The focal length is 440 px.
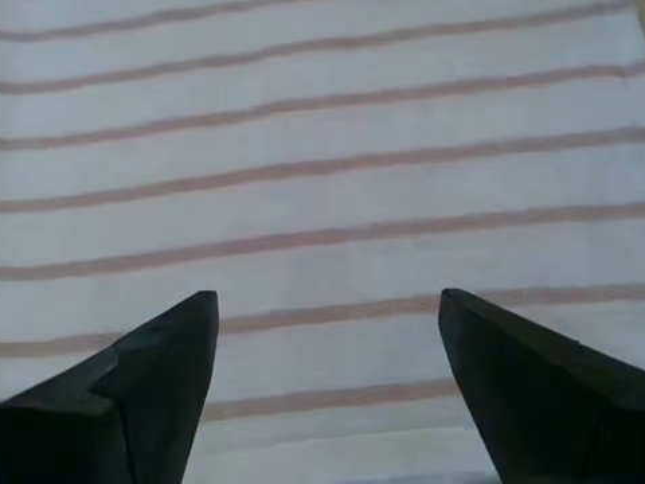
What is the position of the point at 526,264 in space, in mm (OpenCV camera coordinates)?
(81, 9, 178)

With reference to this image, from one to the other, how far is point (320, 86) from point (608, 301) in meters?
0.15

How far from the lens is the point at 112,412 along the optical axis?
5.4 centimetres

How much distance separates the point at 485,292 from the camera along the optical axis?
0.17m

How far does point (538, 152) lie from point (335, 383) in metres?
0.13

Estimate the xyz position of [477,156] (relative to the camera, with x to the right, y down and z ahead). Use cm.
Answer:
(6.7, -3.7, 19.3)

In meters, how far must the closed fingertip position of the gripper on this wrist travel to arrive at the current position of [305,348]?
0.07

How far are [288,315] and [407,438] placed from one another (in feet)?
0.21

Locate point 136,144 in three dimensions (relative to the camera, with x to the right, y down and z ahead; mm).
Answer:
(-88, -46, 200)

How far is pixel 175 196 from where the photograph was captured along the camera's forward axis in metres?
0.19

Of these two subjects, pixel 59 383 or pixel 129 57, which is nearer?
pixel 59 383

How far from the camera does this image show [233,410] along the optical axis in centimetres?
16.5

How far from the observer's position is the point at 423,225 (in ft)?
0.60

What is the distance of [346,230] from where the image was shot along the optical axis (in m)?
0.18

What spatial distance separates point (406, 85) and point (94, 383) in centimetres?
18.6

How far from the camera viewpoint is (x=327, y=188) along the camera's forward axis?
0.625 ft

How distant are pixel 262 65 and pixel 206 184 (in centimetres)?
6.7

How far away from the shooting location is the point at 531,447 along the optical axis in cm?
7.6

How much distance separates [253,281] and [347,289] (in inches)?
1.53

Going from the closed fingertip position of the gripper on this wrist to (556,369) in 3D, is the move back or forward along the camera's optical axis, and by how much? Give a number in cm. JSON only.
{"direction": "back", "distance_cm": 4.0}

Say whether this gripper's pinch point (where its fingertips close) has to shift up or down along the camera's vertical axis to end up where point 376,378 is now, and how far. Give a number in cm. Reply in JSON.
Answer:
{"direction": "down", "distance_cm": 3.3}

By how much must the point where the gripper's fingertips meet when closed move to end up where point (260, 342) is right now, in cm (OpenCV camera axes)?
(-2.8, 2.1, 6.2)

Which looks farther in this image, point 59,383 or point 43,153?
point 43,153

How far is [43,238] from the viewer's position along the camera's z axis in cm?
18.8
